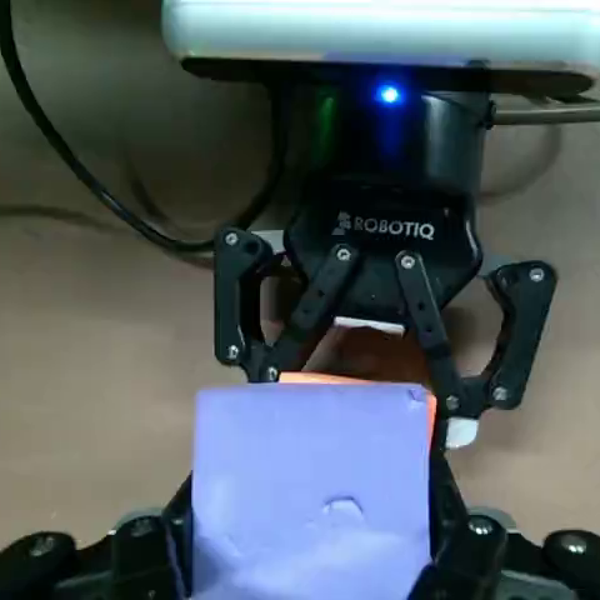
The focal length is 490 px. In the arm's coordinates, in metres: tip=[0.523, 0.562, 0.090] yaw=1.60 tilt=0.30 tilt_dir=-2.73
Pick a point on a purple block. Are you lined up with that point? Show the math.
Purple block: at (310, 474)
Where the gripper would land: (326, 471)
Offset right in the image: about 0.002 m
Offset up in the image: about 0.006 m
Image right, in the arm's axes = (cos(yaw), sin(yaw)) = (cos(1.60), sin(1.60)) = (-0.029, 1.000)
Image up, in the arm's axes = (-sin(yaw), cos(yaw)) = (-1.000, -0.029)
Move = offset right * image right + offset up * image up = 0.002 * (-0.029, 1.000) + 0.006 * (-1.000, -0.029) = (-0.006, 0.002) m
New position = tip + move = (0.523, 0.562) + (-0.006, 0.002) = (0.517, 0.564) m
Length of the move = sqrt((-0.006)^2 + 0.002^2) = 0.006 m
Lined up (within 0.02 m)? 0.006 < 0.02, so yes
